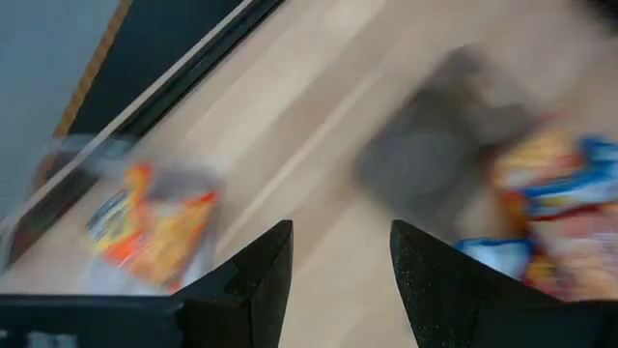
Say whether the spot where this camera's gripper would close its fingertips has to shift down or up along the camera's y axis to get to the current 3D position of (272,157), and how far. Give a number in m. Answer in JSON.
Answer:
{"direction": "up", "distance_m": 0.044}

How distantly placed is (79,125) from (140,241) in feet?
0.552

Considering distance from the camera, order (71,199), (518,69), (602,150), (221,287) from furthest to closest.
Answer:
(518,69)
(602,150)
(71,199)
(221,287)

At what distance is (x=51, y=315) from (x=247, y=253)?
0.045 m

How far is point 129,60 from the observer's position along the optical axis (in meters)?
0.370

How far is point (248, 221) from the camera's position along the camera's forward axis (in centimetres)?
37.2

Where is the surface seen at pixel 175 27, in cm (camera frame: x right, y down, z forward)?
(-16.9, -18.5, 38.4)

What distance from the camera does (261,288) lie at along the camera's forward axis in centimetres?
6.4

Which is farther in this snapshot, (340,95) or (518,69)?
(518,69)

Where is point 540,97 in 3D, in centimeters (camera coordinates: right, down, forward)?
(34.6, -12.1, 46.8)

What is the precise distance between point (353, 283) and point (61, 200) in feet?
1.120

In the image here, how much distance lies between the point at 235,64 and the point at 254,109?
6.5cm

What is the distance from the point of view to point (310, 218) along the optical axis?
1.261ft

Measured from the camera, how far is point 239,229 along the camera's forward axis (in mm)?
369

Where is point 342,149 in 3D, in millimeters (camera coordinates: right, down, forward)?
(39, -36, 405)

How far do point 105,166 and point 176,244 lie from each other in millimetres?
138

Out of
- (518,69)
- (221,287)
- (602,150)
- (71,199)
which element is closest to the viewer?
(221,287)

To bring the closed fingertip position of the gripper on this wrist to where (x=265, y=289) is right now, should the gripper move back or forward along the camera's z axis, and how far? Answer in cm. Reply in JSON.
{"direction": "back", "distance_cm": 4.2}

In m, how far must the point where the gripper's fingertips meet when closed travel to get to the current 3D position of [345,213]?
0.286

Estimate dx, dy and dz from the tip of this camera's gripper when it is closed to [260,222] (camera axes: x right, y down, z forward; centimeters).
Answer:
(-7.2, 3.6, 26.4)

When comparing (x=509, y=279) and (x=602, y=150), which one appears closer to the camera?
(x=509, y=279)

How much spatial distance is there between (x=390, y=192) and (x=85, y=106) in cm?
37.9

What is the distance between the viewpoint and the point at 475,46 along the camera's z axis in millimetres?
464

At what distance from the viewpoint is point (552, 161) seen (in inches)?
15.66

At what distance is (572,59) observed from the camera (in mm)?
489

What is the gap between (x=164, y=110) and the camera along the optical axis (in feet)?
1.219
